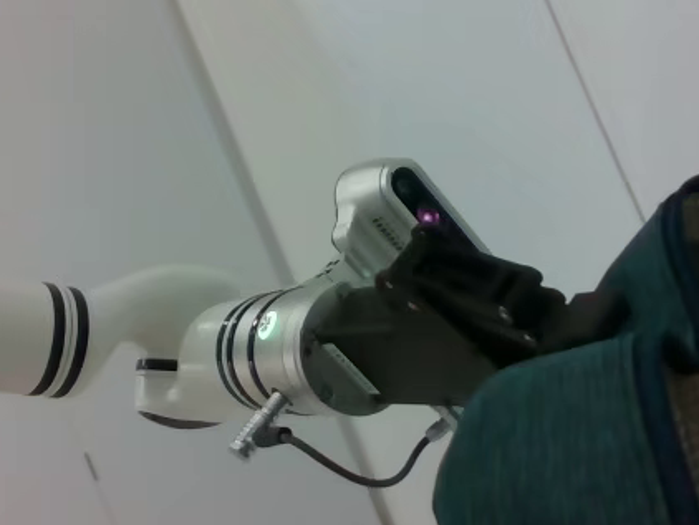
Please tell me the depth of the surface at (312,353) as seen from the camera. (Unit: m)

Roughly 0.404m.

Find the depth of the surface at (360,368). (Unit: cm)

Roughly 40.0cm.

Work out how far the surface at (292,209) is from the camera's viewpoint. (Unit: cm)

Roughly 143.4cm.

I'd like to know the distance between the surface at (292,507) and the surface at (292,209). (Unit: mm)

Roughly 465mm.

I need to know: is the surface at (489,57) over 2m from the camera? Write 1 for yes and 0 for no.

0

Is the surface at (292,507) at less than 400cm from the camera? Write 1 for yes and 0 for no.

1

